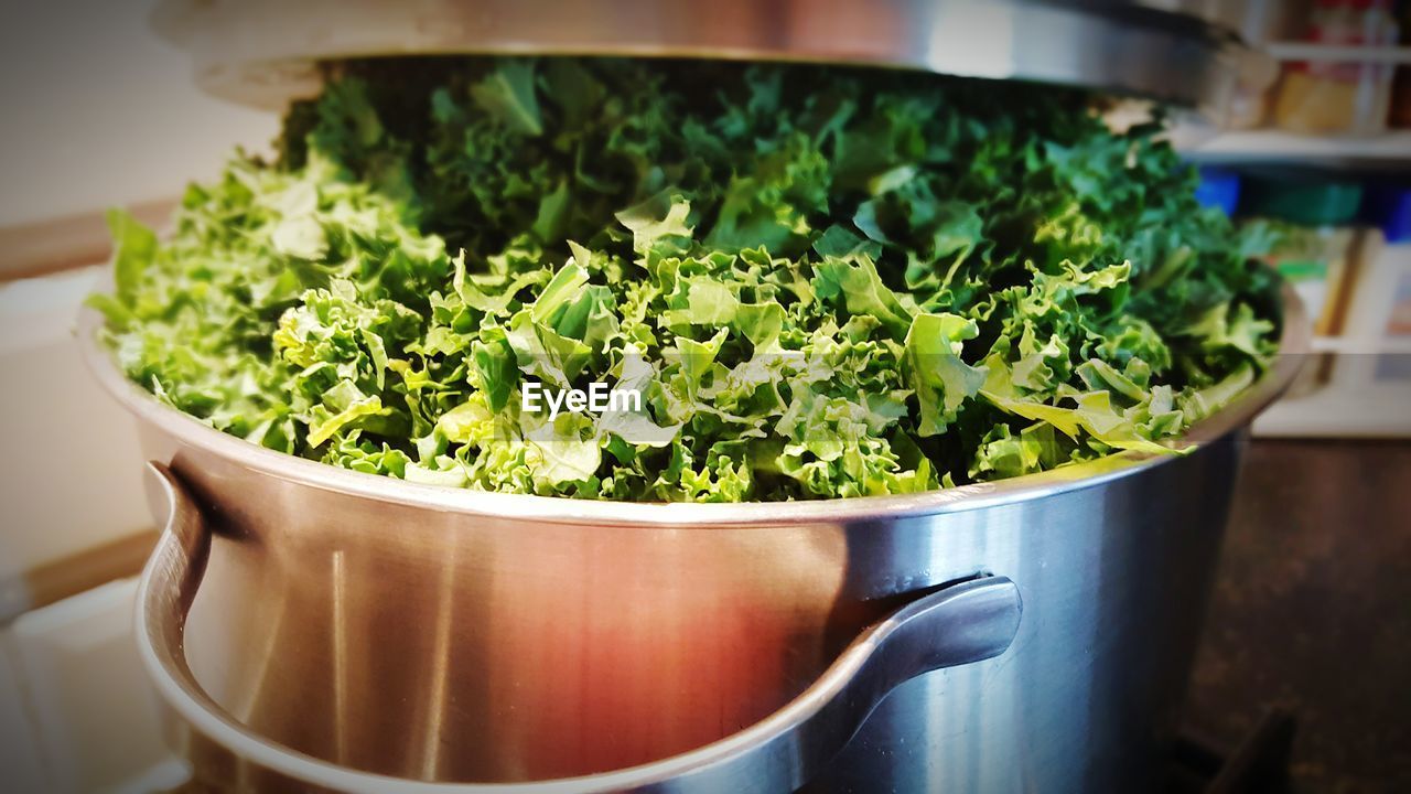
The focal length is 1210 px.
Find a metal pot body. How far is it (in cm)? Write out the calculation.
Location: (681, 628)
Opposite edges: (191, 628), (1189, 628)
Size in pixels = 1189 - 191 = 998 px
Real size ≈ 20.0 cm
Distance = focal length · real size / size in pixels = 1210 · 20.0 / 998 = 24.2 cm
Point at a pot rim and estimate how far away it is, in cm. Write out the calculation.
Location: (695, 513)
Opposite edges: (144, 420), (1288, 386)
Size in pixels = √((1288 - 144)² + (420 - 386)²) = 1145 px
Real size ≈ 21.5 cm
Distance = focal length · real size / size in pixels = 1210 · 21.5 / 1145 = 22.7 cm
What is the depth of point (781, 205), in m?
0.293
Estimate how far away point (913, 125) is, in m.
0.336
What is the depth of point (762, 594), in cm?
22.7
